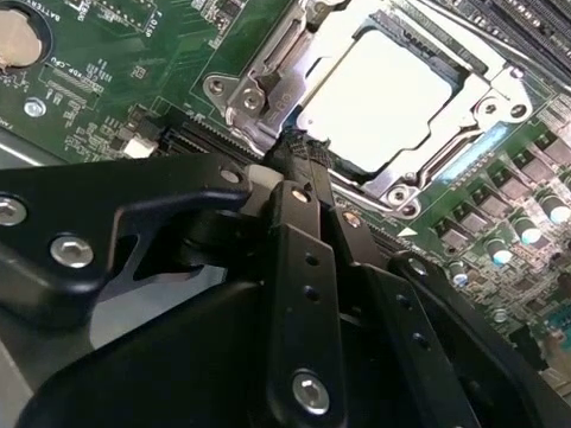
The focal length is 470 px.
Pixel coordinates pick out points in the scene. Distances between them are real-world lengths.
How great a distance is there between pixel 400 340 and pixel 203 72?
0.385ft

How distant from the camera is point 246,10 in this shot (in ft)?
0.491

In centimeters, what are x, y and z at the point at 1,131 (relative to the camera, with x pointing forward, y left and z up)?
(17.5, 11.0, 3.2)

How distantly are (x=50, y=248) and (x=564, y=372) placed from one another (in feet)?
0.792

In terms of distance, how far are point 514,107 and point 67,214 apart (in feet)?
0.518

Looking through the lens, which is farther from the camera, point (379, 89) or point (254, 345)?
point (379, 89)

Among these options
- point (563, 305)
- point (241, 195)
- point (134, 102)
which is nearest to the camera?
point (241, 195)

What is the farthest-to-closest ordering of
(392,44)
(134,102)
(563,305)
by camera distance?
(563,305)
(134,102)
(392,44)

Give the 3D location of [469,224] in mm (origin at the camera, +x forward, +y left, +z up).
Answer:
(197, -75, -4)

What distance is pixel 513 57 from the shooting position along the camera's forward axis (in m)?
0.158

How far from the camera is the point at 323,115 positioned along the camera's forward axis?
6.47 inches

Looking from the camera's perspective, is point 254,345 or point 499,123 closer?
point 254,345

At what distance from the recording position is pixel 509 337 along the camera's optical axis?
9.74 inches

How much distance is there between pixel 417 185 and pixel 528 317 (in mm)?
108

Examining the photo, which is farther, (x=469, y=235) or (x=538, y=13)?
(x=469, y=235)

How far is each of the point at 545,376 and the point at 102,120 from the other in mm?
227

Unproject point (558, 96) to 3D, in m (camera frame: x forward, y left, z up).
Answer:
(0.168, -0.097, 0.042)

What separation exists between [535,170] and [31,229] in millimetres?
173

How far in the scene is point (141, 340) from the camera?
0.067m

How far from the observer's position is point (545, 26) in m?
0.153

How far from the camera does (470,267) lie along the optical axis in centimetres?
21.8

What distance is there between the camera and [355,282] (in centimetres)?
10.4

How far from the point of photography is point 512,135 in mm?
178
